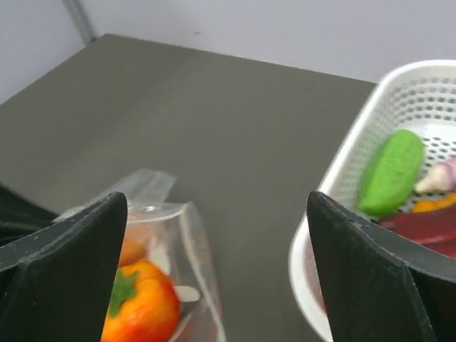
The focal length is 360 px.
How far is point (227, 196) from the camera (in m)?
0.44
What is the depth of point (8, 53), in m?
0.74
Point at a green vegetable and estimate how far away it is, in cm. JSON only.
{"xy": [390, 177], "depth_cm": 35.3}
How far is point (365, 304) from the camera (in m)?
0.09
